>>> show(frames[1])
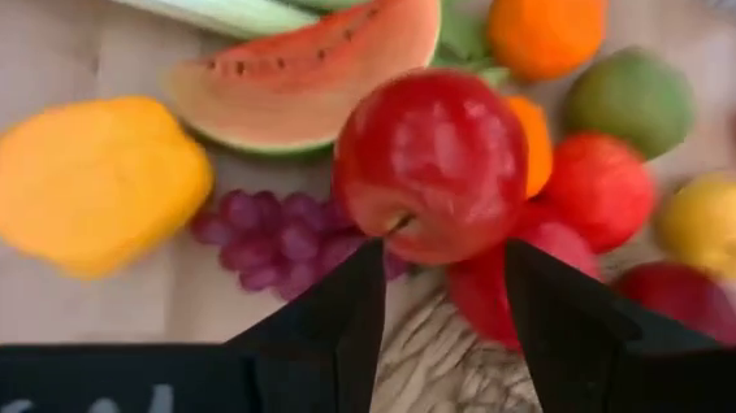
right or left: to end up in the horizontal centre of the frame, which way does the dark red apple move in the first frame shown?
left
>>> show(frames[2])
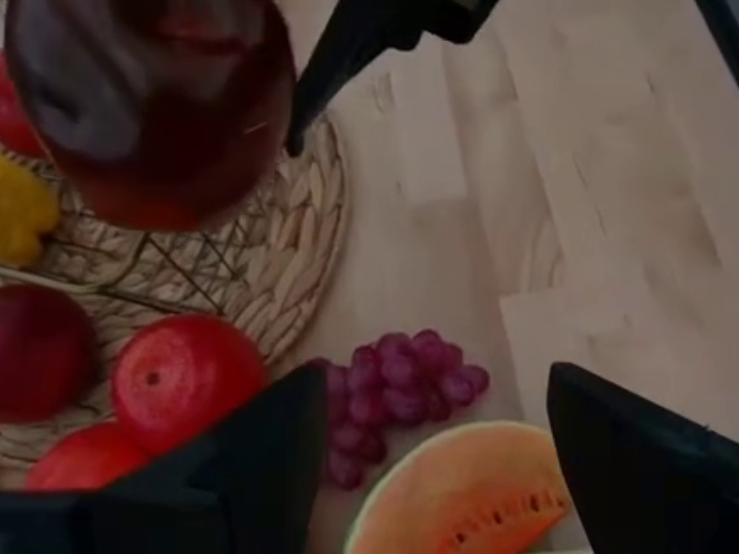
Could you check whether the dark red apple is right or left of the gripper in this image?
left
